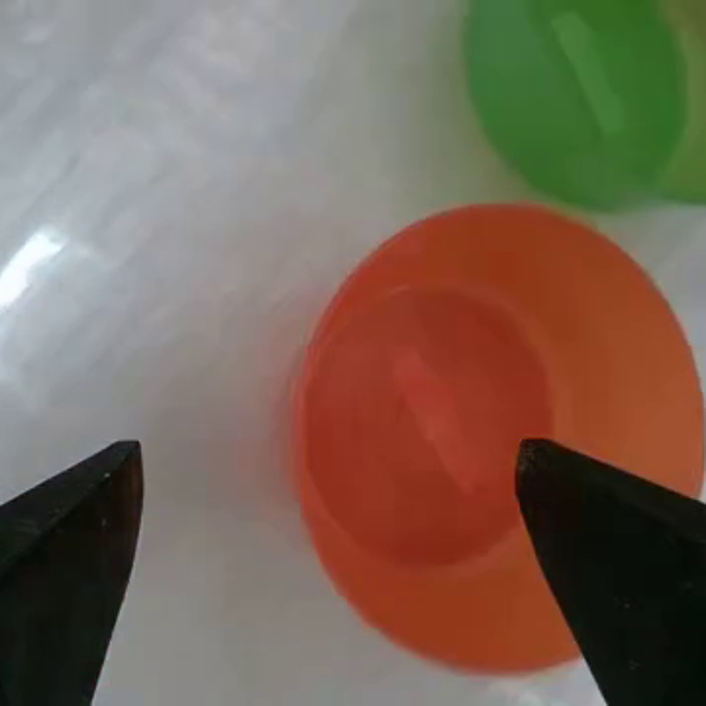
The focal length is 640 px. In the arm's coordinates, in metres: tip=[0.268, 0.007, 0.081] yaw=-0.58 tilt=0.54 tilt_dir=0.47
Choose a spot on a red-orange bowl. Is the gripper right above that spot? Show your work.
Red-orange bowl: at (495, 424)
Spot straight below the gripper: (231, 454)
Error right in the image ≈ 0.085 m
Error up in the image ≈ 0.008 m
Image right, in the arm's axes = (cos(yaw), sin(yaw)) = (cos(-0.58), sin(-0.58)) = (0.836, -0.548)
Image up, in the arm's axes = (-sin(yaw), cos(yaw)) = (0.548, 0.836)
Move = error right × image right + error up × image up = 0.085 × (0.836, -0.548) + 0.008 × (0.548, 0.836) = (0.075, -0.040) m
New position = tip + move = (0.268, 0.007) + (0.075, -0.040) = (0.343, -0.033) m
Length of the move = √(0.075² + (-0.040)²) = 0.085 m
Lined up (within 0.02 m)? 0.085 ≥ 0.02, so no
